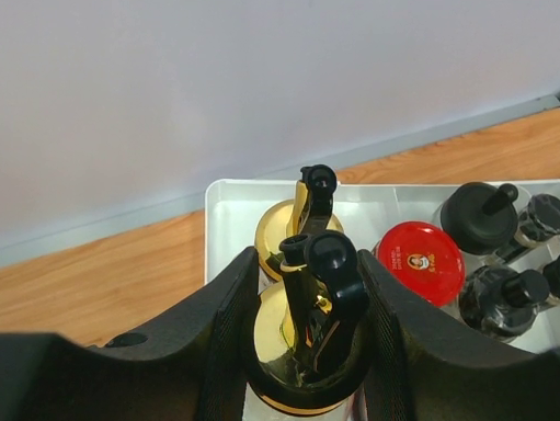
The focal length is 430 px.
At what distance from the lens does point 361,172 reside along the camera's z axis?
0.50 meters

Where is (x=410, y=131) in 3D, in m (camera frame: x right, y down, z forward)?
(0.169, -0.103, 0.542)

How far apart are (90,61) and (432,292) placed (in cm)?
27.5

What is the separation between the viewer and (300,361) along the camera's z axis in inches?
4.31

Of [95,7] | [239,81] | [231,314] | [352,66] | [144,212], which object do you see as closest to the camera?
[231,314]

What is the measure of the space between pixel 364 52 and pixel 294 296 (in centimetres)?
31.7

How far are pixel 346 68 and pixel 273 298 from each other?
313 millimetres

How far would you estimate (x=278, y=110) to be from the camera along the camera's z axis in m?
0.40

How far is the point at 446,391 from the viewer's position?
5.3 centimetres

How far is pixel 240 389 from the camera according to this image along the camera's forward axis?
0.374ft

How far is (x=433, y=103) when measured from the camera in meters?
0.50

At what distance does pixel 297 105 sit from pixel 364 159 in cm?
14.7

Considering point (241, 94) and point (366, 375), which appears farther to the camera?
point (241, 94)

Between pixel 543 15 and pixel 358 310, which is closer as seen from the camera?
pixel 358 310

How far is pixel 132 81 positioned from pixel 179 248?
17.9cm

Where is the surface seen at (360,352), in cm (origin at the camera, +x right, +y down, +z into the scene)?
(2.1, 3.7, 11.0)

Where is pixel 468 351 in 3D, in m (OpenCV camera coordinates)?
(0.030, 0.023, 0.066)

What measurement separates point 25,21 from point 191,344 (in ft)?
0.82

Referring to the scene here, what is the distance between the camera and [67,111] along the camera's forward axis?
12.30 inches

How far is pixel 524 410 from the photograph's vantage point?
40 millimetres

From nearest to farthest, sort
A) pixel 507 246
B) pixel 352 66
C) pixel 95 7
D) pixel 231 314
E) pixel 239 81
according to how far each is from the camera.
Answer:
pixel 231 314 → pixel 95 7 → pixel 239 81 → pixel 352 66 → pixel 507 246

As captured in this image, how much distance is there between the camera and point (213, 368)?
8.2 centimetres

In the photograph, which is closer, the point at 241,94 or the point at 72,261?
the point at 241,94
